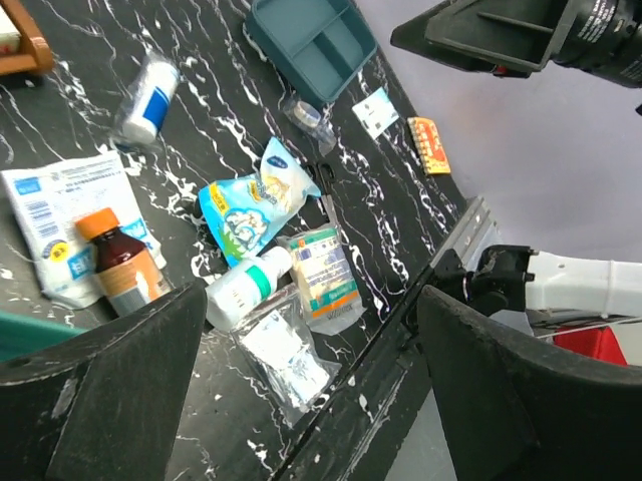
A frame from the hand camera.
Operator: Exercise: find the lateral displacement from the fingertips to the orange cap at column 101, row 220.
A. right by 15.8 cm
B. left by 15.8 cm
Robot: B.
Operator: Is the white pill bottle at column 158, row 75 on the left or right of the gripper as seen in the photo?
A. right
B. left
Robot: B.
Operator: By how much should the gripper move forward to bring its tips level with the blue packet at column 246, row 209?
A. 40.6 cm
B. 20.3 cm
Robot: B.
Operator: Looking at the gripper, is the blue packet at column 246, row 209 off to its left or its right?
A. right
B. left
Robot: B.
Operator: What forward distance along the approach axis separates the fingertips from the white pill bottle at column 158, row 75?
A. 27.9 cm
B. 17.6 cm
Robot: A.
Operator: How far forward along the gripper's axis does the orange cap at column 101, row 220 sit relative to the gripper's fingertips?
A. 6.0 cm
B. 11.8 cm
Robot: B.
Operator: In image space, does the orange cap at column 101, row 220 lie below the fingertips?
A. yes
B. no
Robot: B.
